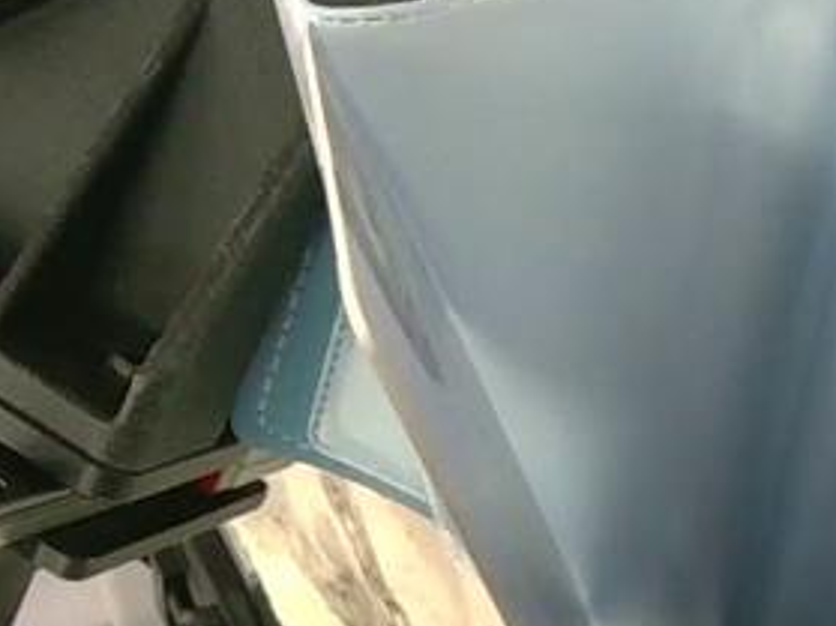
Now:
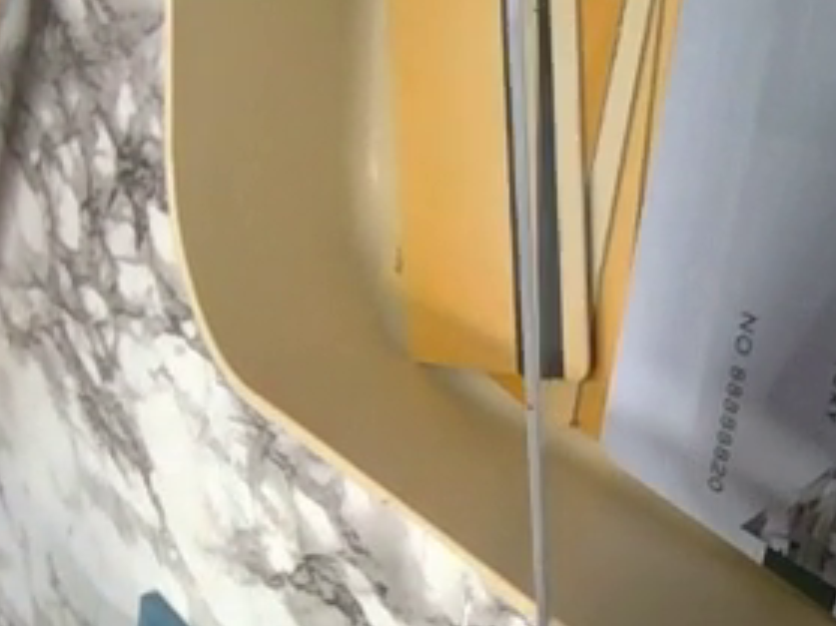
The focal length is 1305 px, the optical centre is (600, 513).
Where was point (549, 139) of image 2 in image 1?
out of view
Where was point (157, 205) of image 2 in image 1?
out of view
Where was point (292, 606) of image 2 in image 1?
out of view
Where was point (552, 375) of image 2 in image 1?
out of view
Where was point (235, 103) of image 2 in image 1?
out of view
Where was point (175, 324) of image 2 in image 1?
out of view
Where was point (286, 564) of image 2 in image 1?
out of view
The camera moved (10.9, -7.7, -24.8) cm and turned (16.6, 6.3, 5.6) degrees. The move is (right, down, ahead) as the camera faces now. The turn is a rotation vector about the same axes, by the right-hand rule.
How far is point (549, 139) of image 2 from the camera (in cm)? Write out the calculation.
In image 1: out of view, so can't triangulate
Depth by eye ≈ 18.6 cm
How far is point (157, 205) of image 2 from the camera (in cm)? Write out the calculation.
In image 1: out of view, so can't triangulate
Depth by eye ≈ 35.3 cm
